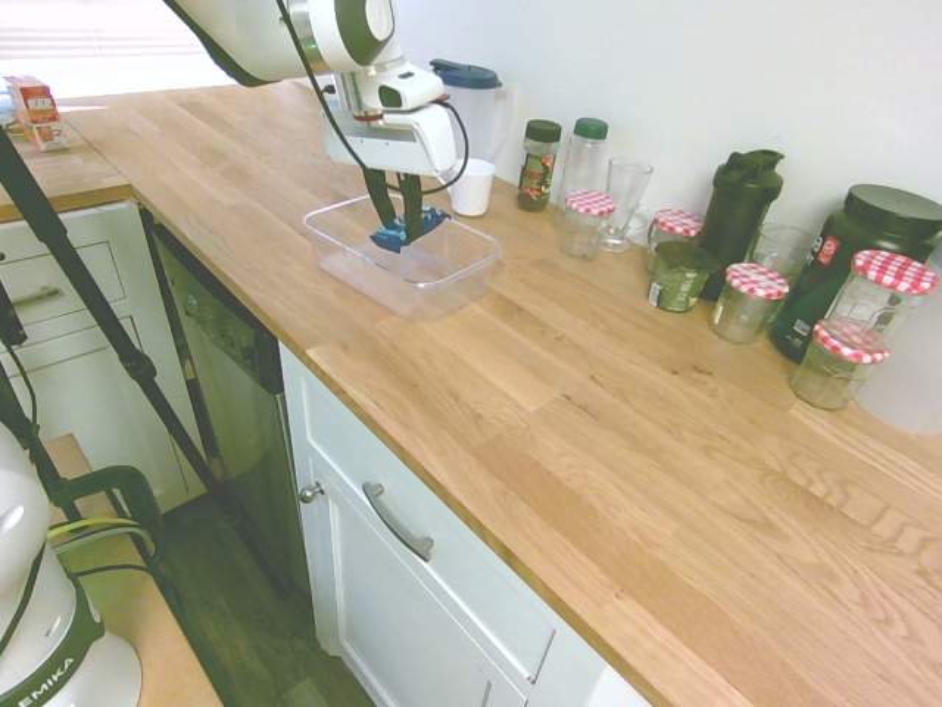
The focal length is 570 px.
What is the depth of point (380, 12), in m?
0.556
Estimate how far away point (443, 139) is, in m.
0.656
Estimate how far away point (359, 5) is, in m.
0.524
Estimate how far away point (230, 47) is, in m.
0.547
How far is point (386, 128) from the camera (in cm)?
68.2
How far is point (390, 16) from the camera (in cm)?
57.8
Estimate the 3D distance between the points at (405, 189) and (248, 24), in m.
0.249
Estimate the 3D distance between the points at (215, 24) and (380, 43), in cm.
15.0
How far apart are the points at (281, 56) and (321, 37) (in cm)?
4.9
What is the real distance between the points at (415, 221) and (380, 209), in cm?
5.6
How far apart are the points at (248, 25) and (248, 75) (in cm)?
5.4
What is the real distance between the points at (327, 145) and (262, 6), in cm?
23.6
